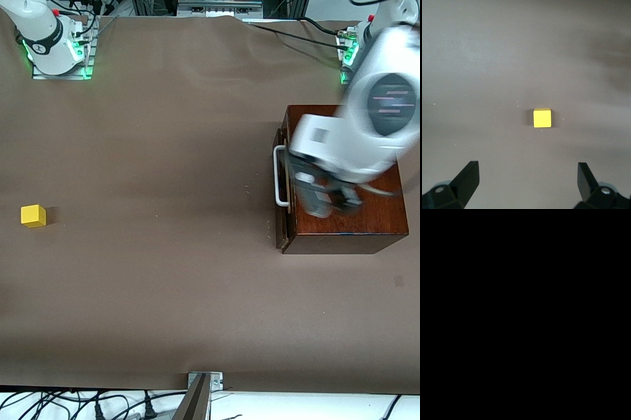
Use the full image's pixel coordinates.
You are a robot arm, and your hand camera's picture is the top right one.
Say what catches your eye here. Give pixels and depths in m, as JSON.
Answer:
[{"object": "yellow block", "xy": [542, 118], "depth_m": 0.483}]

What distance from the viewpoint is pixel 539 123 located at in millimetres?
486

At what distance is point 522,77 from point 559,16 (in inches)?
8.25

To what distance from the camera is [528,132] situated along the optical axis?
21.34 inches

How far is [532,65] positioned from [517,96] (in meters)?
0.107

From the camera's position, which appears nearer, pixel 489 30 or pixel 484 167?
pixel 489 30

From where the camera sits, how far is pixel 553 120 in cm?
52.9

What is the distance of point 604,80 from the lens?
497 mm

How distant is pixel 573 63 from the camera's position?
50.2 cm

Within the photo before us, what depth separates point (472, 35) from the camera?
525mm

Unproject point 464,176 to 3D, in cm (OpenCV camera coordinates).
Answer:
(-4.5, 5.3, 12.6)

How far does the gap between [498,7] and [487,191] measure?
0.590 meters

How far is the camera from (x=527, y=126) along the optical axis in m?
0.540

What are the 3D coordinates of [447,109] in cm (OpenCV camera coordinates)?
(-25.2, 1.5, 56.1)

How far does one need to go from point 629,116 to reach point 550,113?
254 mm

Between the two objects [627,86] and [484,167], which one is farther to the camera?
[484,167]

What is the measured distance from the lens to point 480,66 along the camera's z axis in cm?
53.3

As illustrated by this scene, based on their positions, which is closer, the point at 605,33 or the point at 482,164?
the point at 605,33
